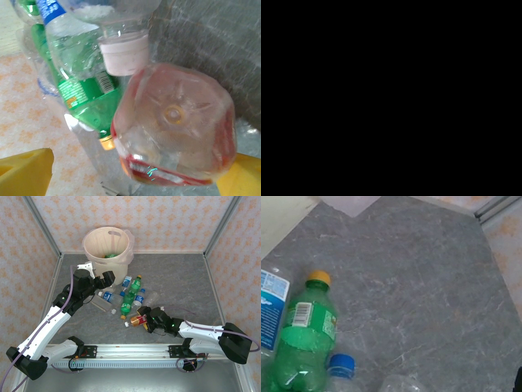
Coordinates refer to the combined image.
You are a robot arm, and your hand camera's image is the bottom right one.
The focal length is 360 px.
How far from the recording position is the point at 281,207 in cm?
21.1

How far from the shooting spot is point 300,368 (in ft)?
1.214

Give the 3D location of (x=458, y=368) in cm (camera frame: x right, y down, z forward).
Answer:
(10.4, 11.8, 61.6)

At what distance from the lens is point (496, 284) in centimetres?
81.8

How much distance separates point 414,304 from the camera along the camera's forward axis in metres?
0.615

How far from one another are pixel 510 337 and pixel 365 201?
58.3cm

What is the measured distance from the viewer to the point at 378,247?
618 mm

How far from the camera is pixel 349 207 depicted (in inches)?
9.58

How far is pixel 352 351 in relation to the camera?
1.612 feet

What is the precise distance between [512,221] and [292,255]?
618mm

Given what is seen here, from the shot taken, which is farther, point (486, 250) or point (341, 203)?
point (486, 250)

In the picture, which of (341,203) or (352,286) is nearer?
(341,203)

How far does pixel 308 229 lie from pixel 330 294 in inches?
4.27

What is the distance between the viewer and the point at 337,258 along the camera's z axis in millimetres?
545

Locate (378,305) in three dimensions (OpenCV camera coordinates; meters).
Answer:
(-0.022, 0.016, 0.559)

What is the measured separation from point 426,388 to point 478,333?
0.190 meters

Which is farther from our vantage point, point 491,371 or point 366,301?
point 491,371
